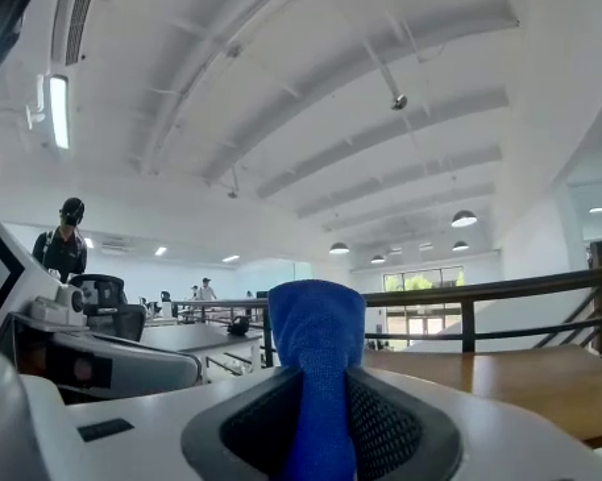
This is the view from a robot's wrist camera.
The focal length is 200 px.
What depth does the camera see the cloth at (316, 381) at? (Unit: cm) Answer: 8.7 cm
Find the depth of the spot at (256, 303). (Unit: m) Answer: 1.572 m
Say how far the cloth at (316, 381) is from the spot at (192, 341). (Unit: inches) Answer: 53.8 in
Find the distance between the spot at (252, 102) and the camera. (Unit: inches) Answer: 100.4 in
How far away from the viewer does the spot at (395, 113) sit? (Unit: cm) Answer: 275.2 cm
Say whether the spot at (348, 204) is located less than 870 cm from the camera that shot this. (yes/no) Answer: yes
